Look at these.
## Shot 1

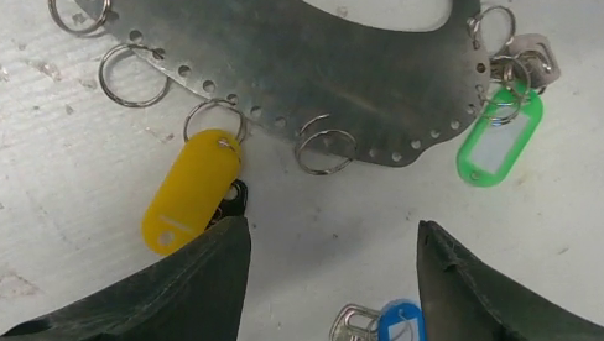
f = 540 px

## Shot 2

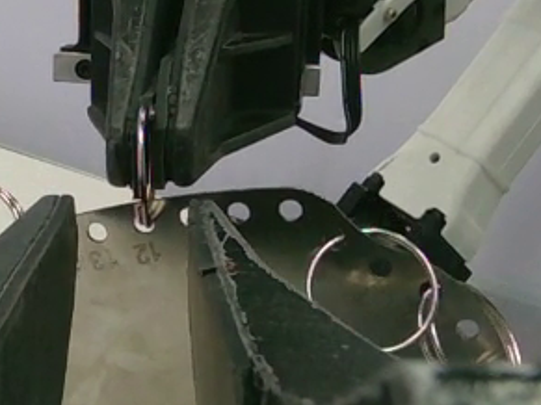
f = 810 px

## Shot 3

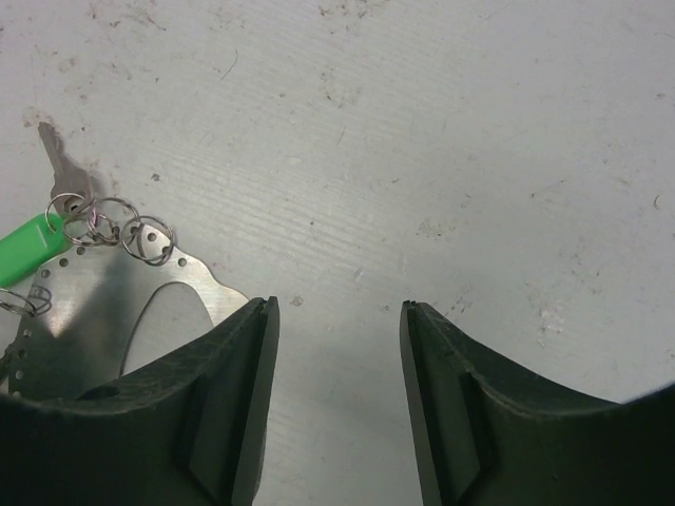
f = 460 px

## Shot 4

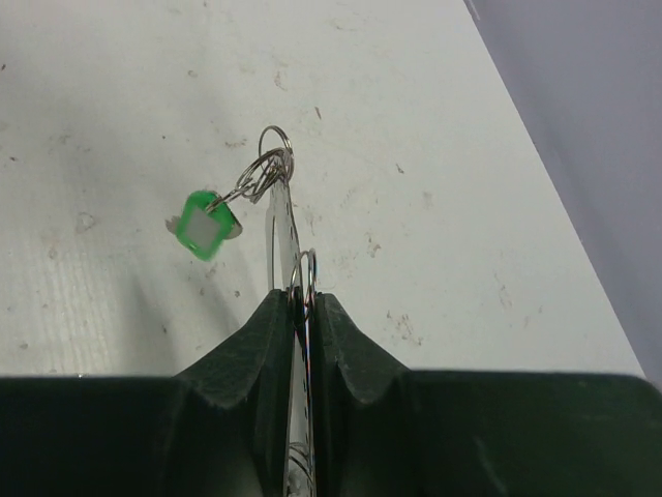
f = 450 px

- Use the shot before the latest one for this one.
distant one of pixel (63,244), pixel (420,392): Pixel (63,244).
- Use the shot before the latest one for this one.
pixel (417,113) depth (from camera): 23.6 cm.
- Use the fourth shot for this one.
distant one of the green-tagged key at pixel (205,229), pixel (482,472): The green-tagged key at pixel (205,229).
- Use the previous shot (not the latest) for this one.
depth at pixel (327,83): 23.7 cm.
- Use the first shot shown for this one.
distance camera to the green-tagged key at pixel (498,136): 22.8 cm.
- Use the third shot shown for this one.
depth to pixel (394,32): 24.1 cm.
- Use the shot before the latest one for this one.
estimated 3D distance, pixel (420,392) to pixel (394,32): 19.7 cm.
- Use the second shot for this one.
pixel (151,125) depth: 15.9 cm.
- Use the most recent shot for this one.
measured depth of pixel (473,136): 51.9 cm.
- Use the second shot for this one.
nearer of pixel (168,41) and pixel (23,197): Pixel (168,41).
